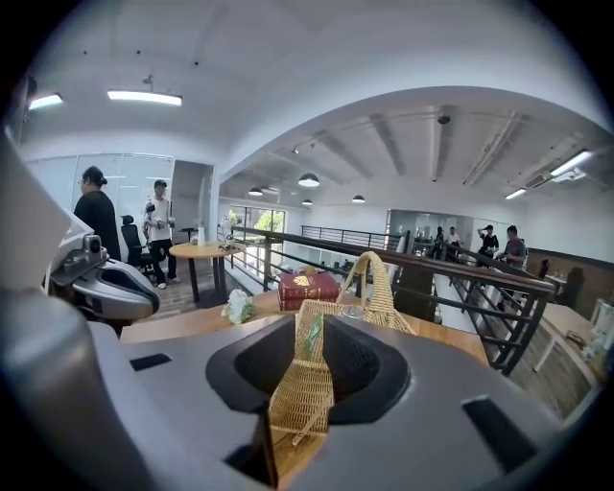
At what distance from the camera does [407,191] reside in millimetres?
4563

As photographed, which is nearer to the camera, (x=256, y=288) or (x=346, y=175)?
(x=256, y=288)

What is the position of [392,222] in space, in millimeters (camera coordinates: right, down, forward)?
(3293, -875, 5156)

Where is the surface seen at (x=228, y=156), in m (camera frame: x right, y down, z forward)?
(-1.702, -1.908, 2.617)

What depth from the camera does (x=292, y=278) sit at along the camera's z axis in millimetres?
697

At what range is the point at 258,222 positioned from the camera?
580.6cm

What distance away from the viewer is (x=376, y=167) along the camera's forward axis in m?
4.401

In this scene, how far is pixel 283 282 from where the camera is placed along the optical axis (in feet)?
2.105

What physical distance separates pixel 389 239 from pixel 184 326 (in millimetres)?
5971

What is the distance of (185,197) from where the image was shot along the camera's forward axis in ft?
9.174

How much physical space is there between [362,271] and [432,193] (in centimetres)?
597.8

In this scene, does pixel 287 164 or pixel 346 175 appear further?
pixel 346 175

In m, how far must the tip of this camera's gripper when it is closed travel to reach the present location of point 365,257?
0.151

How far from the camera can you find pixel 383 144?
3132 mm

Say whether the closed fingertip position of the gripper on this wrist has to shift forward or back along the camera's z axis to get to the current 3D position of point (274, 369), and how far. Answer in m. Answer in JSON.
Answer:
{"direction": "back", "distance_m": 0.034}

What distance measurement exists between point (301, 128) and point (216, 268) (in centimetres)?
207.2

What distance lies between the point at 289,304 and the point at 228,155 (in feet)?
11.213

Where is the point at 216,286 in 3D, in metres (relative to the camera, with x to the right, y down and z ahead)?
(-1.380, 0.615, 1.938)

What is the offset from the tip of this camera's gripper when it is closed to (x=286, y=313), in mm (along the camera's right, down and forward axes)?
(-83, 228, 461)

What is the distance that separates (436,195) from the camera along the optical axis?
154.96 inches

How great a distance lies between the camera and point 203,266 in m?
2.926

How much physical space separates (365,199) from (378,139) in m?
2.688

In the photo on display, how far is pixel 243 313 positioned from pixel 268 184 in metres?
5.987

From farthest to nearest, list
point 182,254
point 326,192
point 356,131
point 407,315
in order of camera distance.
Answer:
point 326,192, point 356,131, point 182,254, point 407,315

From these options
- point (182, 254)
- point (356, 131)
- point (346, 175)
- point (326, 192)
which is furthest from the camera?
point (326, 192)

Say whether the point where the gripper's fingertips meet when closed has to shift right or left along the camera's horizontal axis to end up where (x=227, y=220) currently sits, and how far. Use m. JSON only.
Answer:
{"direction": "left", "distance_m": 0.913}

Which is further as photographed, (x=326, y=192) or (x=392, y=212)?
(x=326, y=192)
